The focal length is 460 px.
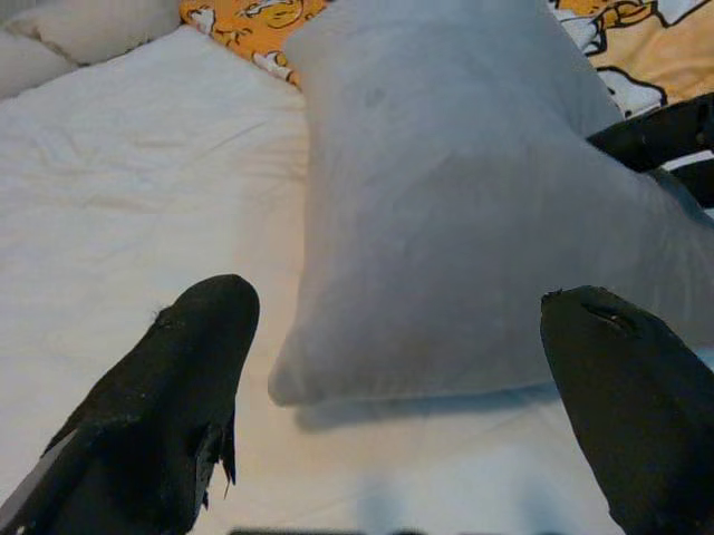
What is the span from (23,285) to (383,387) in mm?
395

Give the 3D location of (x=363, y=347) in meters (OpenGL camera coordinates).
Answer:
(0.002, -0.037, -0.218)

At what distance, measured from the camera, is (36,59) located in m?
0.845

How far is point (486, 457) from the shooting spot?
252 mm

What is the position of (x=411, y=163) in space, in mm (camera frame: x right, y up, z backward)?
(26, 54, -229)

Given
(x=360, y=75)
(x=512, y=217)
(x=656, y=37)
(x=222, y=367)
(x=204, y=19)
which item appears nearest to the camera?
(x=222, y=367)

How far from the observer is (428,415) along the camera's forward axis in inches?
10.74

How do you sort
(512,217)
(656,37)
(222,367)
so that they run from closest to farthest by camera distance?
1. (222,367)
2. (512,217)
3. (656,37)

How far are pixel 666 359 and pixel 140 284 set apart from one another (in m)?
0.416

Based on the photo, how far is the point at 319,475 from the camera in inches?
10.29

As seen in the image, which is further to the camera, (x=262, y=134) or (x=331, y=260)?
(x=262, y=134)

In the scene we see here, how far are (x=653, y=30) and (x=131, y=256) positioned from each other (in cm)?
54.7

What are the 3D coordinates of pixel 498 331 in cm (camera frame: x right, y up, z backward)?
(6.5, -2.9, -21.5)

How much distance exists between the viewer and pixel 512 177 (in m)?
0.212

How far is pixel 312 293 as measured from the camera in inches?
9.28

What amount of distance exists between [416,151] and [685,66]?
35.1 centimetres

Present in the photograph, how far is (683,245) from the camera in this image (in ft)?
0.700

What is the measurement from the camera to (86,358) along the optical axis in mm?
357

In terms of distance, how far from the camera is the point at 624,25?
0.446m

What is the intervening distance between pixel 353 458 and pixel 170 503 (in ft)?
0.705

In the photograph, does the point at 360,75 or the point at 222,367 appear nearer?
the point at 222,367

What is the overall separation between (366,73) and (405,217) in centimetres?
12.9

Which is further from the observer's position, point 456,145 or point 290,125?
point 290,125
